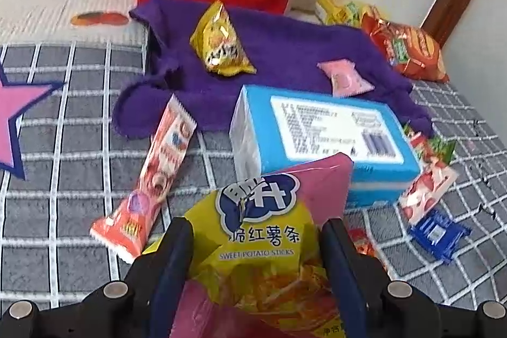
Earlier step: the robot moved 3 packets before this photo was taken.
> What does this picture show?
A gripper is at a bag of sweet potato sticks, with other packets, a box and a cloth spread over a checked fabric surface.
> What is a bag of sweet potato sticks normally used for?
It holds a snack for people to eat.
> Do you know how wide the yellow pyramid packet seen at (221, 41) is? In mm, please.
50 mm
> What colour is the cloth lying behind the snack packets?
Purple
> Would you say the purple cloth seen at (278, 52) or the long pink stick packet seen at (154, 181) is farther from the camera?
The purple cloth
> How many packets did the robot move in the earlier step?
3 packets
